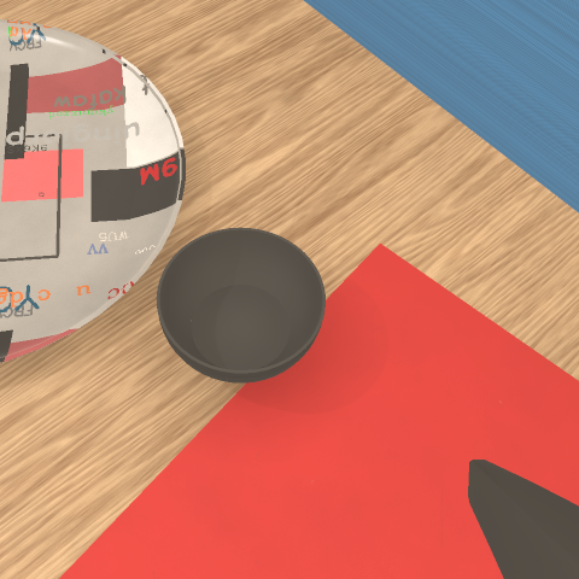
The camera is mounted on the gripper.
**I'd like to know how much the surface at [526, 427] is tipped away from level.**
0°

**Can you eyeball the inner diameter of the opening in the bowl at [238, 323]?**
8.1 cm

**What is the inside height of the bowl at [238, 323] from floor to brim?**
3.2 cm

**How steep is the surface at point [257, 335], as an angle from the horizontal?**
0°

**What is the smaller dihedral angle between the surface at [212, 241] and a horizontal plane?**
84°

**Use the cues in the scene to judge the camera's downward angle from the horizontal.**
59°

